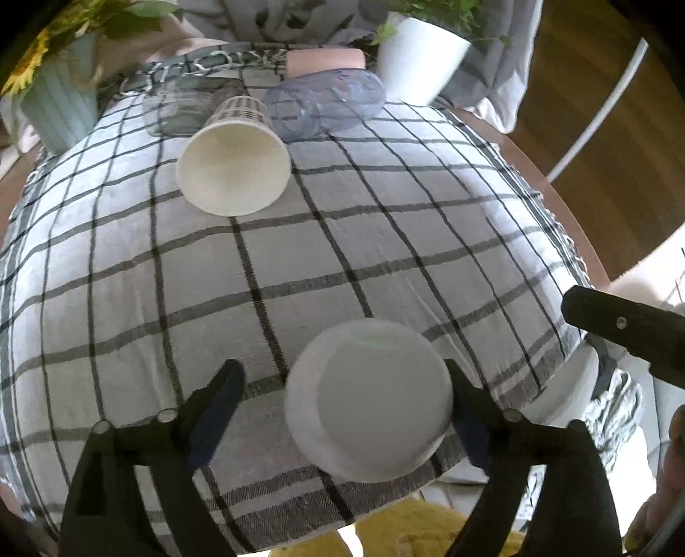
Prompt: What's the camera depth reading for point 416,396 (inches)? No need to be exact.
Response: Point 416,396 sits about 3 in away.

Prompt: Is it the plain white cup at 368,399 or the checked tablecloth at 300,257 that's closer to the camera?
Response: That's the plain white cup.

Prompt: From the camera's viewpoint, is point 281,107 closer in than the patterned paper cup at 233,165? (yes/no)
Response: no

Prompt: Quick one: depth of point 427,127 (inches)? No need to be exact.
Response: Approximately 12 in.

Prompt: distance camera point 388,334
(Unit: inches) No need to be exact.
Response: 4 in or so.

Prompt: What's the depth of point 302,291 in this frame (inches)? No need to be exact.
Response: Close to 6 in.

